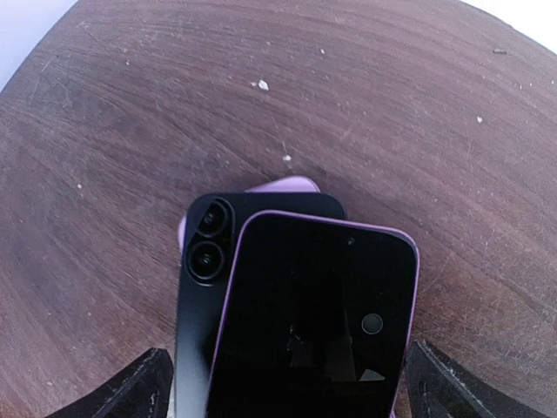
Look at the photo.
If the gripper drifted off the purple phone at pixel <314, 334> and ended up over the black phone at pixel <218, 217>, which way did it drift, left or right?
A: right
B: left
B: left
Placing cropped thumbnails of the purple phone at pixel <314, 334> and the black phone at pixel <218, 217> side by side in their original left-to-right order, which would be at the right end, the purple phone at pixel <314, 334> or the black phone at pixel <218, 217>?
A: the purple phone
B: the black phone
A: the purple phone
